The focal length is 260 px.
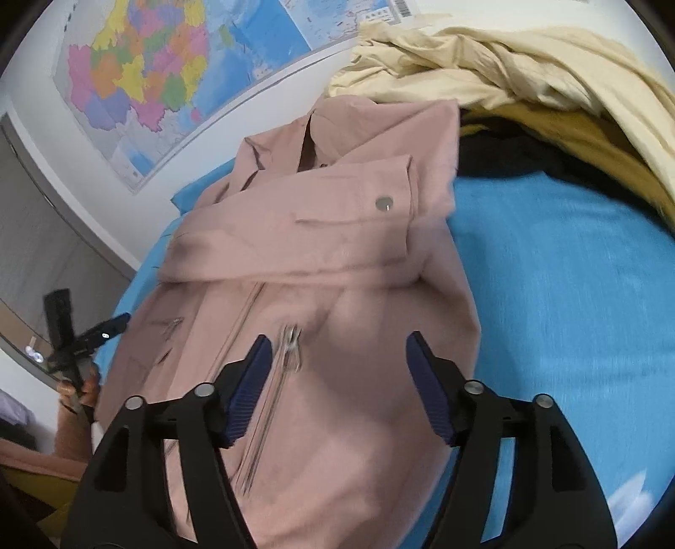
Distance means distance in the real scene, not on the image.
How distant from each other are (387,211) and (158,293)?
34.0cm

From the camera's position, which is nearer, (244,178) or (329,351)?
(329,351)

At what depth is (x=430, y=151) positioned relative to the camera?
0.522 ft

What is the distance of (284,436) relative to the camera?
0.135 meters

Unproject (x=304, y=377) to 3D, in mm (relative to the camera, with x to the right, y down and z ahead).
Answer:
(-19, 64, 151)

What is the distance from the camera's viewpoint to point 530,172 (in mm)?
154

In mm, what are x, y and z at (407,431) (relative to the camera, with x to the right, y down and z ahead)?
(36, 79, 110)

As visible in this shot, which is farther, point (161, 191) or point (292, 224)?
point (161, 191)

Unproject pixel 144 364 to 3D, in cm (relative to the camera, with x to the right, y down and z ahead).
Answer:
(-23.2, 11.0, 23.9)

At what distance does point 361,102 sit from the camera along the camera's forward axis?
188 mm

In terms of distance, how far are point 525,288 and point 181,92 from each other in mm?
570

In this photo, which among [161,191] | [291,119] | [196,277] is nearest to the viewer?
[196,277]

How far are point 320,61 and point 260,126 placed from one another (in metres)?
0.159

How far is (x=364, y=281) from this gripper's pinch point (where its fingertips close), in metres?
0.053

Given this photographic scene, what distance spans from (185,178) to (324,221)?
525 millimetres

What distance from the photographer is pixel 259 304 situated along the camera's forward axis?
20.1 cm

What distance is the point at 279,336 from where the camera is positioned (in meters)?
0.174

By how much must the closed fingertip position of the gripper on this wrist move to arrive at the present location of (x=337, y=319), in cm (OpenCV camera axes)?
(0.0, -0.8, 3.5)

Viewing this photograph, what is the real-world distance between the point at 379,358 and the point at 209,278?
0.192m

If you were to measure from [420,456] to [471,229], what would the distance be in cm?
15.5

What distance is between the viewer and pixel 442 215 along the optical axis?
153 millimetres

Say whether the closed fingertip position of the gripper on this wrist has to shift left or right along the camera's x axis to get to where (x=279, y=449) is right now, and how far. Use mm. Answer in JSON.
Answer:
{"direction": "left", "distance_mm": 35}

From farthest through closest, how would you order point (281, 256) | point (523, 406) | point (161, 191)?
1. point (161, 191)
2. point (281, 256)
3. point (523, 406)

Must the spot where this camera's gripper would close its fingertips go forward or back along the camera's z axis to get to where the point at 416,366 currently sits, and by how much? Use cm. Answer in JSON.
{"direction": "back", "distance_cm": 3.3}

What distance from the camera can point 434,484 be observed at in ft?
0.283

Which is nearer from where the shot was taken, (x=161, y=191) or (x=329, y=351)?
(x=329, y=351)

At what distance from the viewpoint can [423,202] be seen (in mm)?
156
